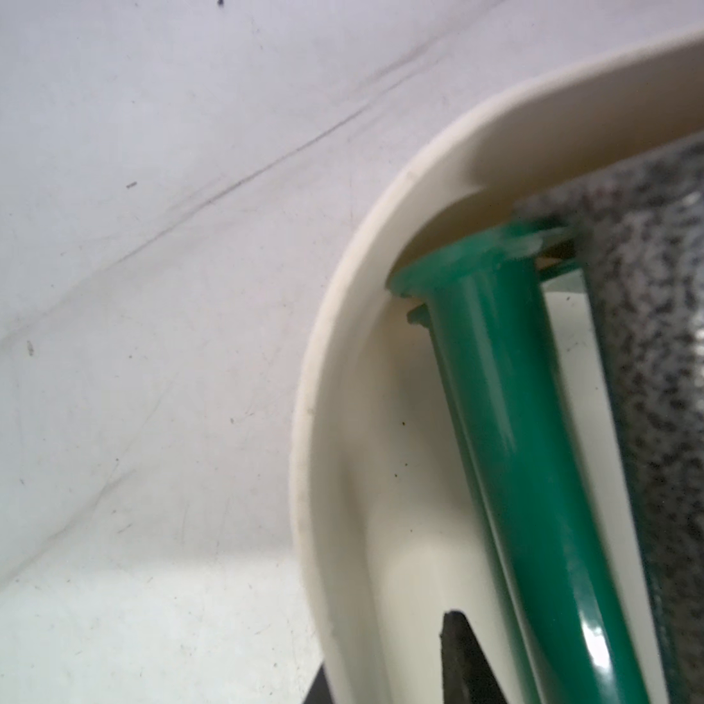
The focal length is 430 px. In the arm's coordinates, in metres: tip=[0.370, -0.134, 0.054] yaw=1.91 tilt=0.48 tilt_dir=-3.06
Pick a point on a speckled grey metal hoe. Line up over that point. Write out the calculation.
Speckled grey metal hoe: at (674, 212)
Where the gripper would land: (369, 560)
Offset right in the image ≈ 0.032 m
Offset up in the image ≈ 0.073 m
Image right, in the arm's axes = (cos(yaw), sin(yaw)) = (cos(1.91), sin(1.91)) = (-0.333, 0.943)
Image up, in the arm's axes = (-sin(yaw), cos(yaw)) = (-0.943, -0.333)
Move = offset right × image right + offset up × image up = 0.032 × (-0.333, 0.943) + 0.073 × (-0.943, -0.333) = (-0.079, 0.006) m
Target = tip + move = (0.370, -0.134) + (-0.079, 0.006) = (0.291, -0.128) m
Length of the move = √((-0.079)² + 0.006²) = 0.079 m
Lined up before the move (within 0.02 m)? 0.079 ≥ 0.02, so no
